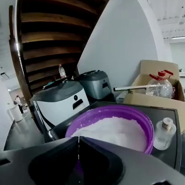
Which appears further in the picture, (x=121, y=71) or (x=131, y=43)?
(x=121, y=71)

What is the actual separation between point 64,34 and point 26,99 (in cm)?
141.2

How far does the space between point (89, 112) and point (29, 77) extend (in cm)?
162.1

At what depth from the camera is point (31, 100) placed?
709 millimetres

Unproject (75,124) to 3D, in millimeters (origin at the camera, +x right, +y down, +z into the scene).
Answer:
(-40, 79, 178)

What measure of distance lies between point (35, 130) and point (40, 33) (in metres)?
2.506

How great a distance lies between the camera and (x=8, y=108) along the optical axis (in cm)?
242.6

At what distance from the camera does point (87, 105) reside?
88.2cm

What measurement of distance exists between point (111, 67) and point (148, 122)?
4.681 feet

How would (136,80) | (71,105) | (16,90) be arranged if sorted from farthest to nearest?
(16,90) → (136,80) → (71,105)

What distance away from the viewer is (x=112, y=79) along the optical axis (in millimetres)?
1528

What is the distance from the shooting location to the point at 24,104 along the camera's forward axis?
4.334 m

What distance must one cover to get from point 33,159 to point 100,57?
64.22 inches

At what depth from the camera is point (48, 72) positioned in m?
1.532

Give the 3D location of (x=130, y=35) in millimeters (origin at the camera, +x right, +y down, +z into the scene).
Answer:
(607, -872, 1046)

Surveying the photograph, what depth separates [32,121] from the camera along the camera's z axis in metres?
2.453

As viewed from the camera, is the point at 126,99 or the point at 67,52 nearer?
the point at 126,99

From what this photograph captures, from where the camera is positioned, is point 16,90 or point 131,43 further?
point 16,90

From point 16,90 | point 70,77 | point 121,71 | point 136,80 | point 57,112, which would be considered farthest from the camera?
point 16,90

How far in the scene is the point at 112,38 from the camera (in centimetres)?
121.0

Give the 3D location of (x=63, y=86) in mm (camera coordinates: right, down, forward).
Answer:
(-252, -50, 646)

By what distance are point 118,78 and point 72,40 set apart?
108.6 centimetres

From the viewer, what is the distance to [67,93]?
2.169 feet
